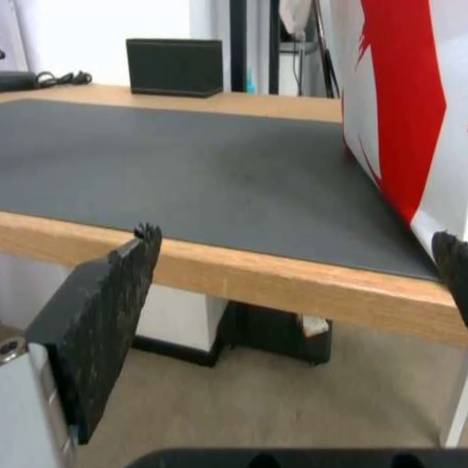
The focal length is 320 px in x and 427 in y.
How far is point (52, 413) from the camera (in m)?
0.069
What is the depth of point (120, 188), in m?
0.315
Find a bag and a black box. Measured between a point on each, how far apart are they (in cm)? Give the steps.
Bag: pixel (463, 98), depth ~ 17.0 cm
Black box: pixel (165, 67), depth ~ 75.4 cm
Gap across the image ~ 42.6 cm
Depth gap = 75.4 - 17.0 = 58.4 cm
Total distance = sqrt(gap across the image**2 + depth gap**2) = sqrt(42.6**2 + 58.4**2) = 72.3 cm
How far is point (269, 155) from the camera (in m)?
0.403
